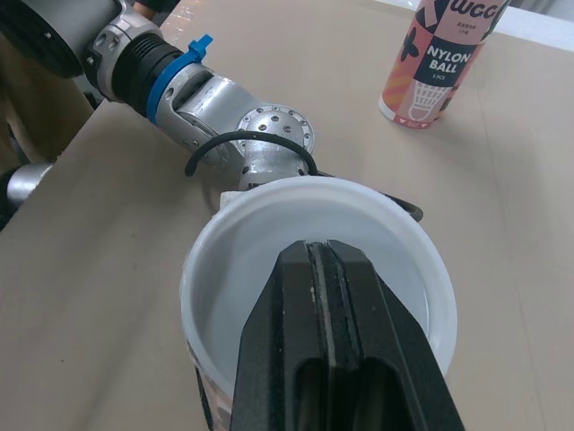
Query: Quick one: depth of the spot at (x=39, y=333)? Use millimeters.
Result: 211 millimeters or so.
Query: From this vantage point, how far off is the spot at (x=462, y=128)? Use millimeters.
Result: It's 380 millimeters away.
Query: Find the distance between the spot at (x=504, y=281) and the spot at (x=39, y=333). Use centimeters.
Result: approx 33.5 centimeters
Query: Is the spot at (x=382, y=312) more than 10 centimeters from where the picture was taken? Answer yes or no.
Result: No
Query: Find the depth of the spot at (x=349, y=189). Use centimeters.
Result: The spot at (x=349, y=189) sits about 9.4 centimeters away.
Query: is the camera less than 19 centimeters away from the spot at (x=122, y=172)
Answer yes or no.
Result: No
